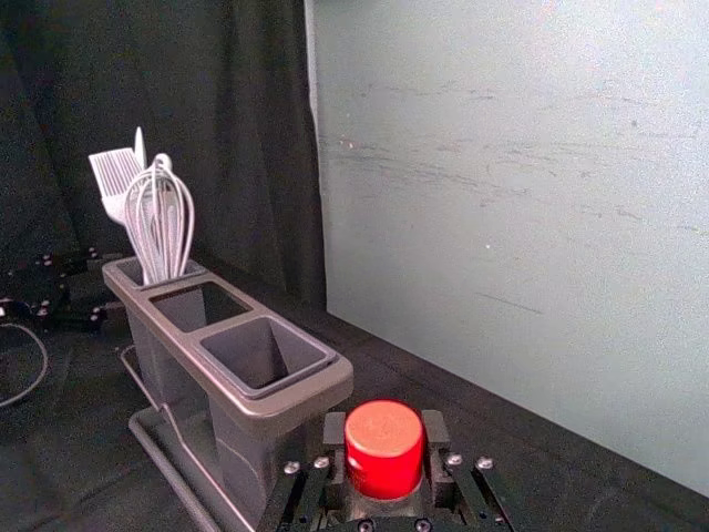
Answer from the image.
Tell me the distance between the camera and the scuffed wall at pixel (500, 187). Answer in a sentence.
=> The scuffed wall at pixel (500, 187) sits 68.6cm from the camera.
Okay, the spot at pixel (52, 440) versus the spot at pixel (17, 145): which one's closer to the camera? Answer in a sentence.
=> Between the spot at pixel (52, 440) and the spot at pixel (17, 145), the one that comes first in depth is the spot at pixel (52, 440).
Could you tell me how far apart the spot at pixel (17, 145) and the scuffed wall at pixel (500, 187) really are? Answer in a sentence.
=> The distance of the spot at pixel (17, 145) from the scuffed wall at pixel (500, 187) is about 77.3cm.
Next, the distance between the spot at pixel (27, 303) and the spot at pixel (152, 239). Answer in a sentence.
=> The straight-line distance between the spot at pixel (27, 303) and the spot at pixel (152, 239) is 18.4cm.
